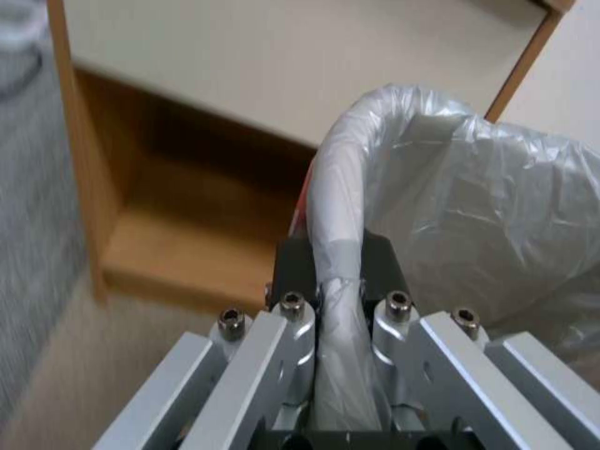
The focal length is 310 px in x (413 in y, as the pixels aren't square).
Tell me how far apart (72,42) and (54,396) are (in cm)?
30.2

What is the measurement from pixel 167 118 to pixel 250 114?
14.73 inches

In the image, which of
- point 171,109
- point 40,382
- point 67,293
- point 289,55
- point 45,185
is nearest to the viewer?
point 289,55

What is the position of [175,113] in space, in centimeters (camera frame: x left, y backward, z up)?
(24.2, -59.2, 16.2)

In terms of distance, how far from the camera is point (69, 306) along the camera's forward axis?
41.1 cm

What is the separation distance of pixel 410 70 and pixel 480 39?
55 millimetres

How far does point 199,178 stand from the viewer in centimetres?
52.6

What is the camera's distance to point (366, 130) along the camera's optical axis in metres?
0.122

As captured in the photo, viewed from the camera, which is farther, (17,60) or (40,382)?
(17,60)

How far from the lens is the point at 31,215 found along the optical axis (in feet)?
1.517

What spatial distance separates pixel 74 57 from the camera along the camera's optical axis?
9.82 inches

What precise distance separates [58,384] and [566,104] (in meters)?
1.018

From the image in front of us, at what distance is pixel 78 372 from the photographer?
0.374 m

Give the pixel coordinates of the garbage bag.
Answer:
(475, 200)

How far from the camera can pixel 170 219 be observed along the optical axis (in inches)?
18.06

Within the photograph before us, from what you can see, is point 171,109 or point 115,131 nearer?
point 115,131

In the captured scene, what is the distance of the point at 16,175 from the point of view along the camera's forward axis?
49.1cm

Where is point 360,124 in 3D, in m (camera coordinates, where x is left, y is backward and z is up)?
(-0.024, -0.123, 0.030)
